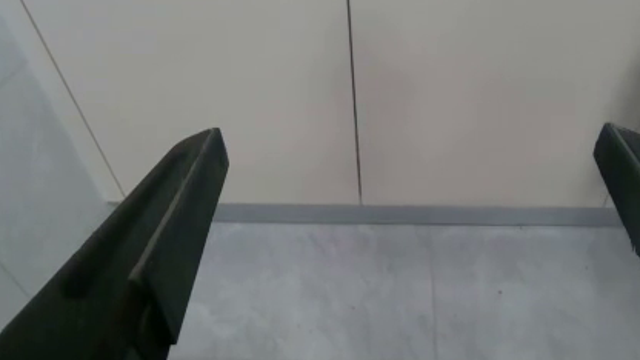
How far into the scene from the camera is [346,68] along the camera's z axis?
0.660 meters

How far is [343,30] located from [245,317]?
0.499 metres

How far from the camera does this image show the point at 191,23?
2.081ft

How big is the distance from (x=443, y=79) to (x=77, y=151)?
567mm

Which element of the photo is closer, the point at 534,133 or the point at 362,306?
the point at 534,133

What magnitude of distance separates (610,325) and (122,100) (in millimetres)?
820

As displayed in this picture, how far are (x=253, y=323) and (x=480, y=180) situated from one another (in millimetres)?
438

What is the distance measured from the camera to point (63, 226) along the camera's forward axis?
792mm

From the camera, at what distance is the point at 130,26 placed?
64.7cm

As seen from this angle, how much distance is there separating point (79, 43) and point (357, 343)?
581 mm

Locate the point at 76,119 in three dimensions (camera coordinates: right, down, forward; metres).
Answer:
(-0.352, -0.089, 0.768)

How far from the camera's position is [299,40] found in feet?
2.089

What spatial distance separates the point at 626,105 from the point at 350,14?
0.403m

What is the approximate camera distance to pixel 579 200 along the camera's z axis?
79.7cm

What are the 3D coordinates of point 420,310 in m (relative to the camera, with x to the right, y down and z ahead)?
(0.167, 0.216, 0.830)

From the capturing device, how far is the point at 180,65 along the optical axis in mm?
683

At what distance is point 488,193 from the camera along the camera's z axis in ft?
2.650

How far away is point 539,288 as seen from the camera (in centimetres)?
83.0

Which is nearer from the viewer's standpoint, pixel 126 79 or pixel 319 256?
pixel 126 79

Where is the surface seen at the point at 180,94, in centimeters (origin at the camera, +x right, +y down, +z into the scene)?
(-19.1, -11.9, 71.7)

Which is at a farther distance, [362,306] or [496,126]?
[362,306]
